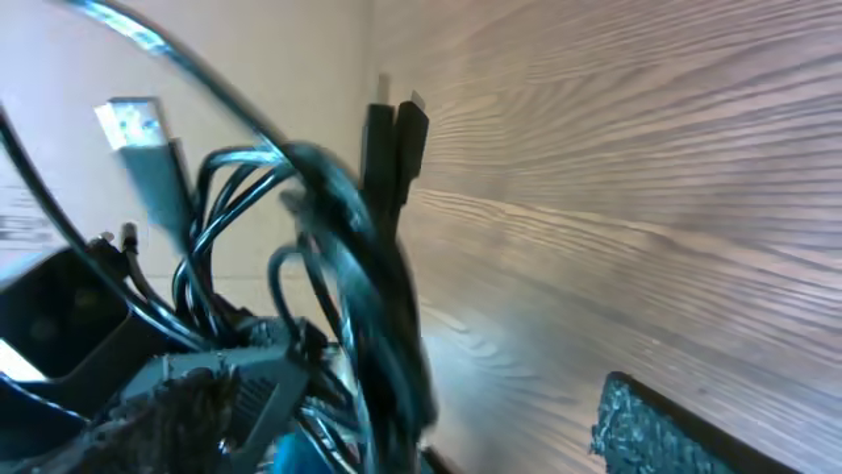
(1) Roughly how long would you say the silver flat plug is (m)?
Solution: 0.040 metres.
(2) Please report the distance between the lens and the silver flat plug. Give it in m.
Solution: 0.111 metres.
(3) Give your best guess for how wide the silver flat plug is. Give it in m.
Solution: 0.015 metres.
